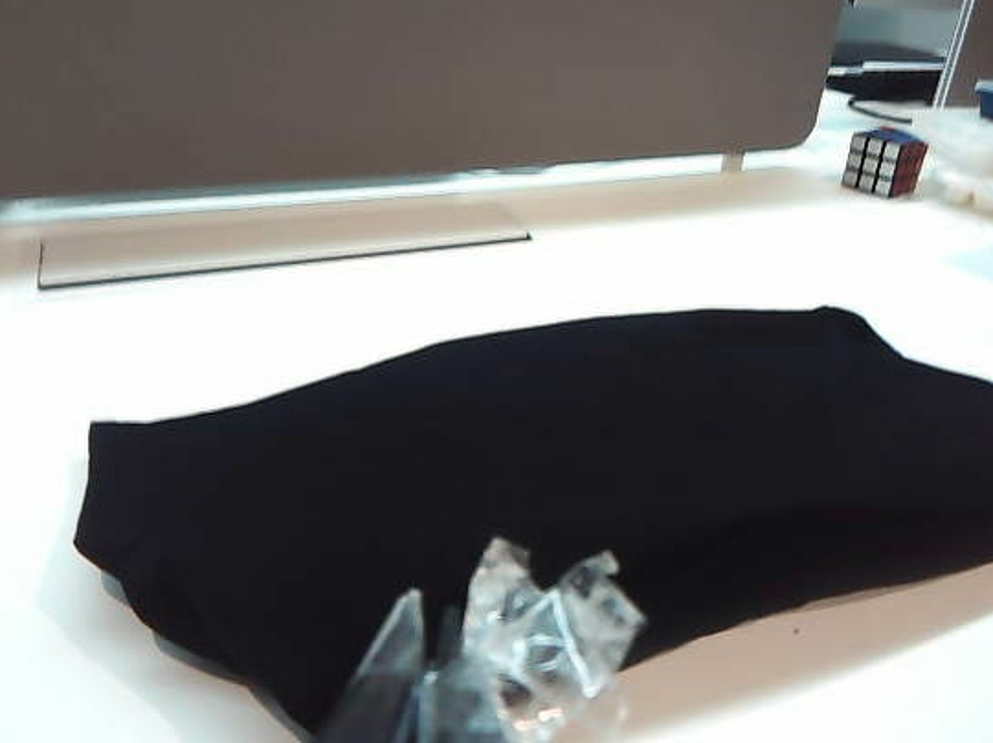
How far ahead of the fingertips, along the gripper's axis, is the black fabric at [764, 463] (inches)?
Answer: 10.1in
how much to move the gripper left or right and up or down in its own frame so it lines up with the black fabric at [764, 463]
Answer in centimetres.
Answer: 13.0cm right and 18.6cm down
